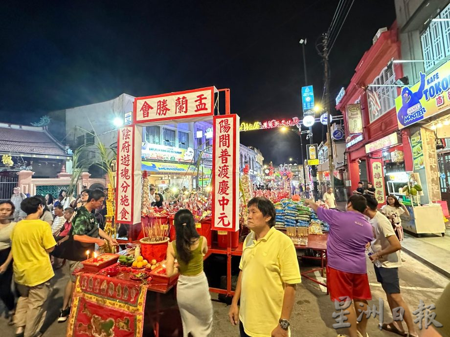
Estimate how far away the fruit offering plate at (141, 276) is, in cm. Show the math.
Opposite edges: (129, 277), (149, 276)
Real size ≈ 28.0 cm
Size in the image = √((149 - 129)² + (277 - 276)²) = 20 px
Focal length ≈ 210 px
Depth = focal length × real size / size in the image = 210 × 28.0 / 20 = 294.0 cm
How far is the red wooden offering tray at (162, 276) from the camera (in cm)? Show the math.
Opposite edges: (149, 275), (177, 275)
Real size ≈ 37.2 cm
Size in the image = 177 - 149 = 28 px
Depth = focal length × real size / size in the image = 210 × 37.2 / 28 = 279.0 cm
